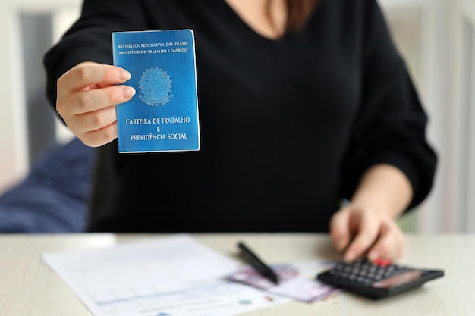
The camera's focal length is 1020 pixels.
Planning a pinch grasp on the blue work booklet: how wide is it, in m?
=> Somewhere near 0.08 m.
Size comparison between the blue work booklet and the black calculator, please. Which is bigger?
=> The black calculator is larger.
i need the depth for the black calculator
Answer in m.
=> The depth is 1.26 m.
